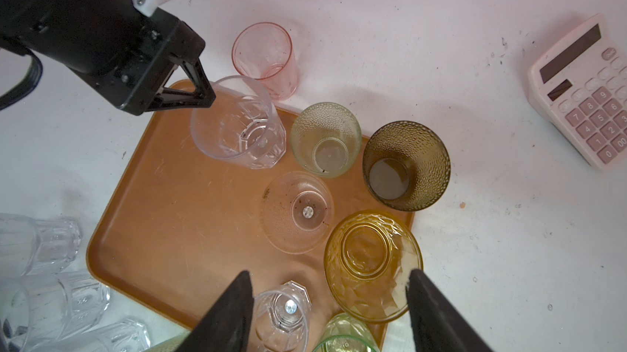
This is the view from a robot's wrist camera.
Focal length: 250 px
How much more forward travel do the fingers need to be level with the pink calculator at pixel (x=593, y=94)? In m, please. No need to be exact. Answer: 0.22 meters
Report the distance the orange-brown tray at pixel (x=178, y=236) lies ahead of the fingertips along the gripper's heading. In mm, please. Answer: 177 millimeters
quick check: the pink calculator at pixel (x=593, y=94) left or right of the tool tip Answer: Right
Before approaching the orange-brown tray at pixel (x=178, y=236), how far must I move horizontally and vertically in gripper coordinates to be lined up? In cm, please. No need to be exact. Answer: Left by 19 centimeters, down by 16 centimeters
